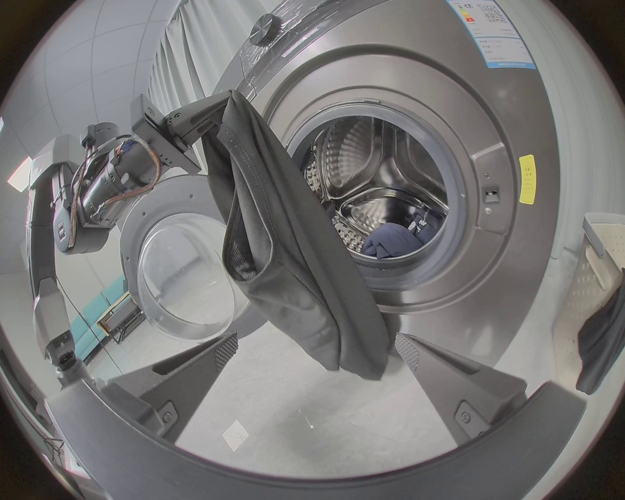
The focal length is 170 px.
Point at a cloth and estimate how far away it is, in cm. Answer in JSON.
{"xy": [391, 240], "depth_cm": 36.1}
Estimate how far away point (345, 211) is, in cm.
62.3
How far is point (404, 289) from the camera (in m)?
0.278
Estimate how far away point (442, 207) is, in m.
0.404
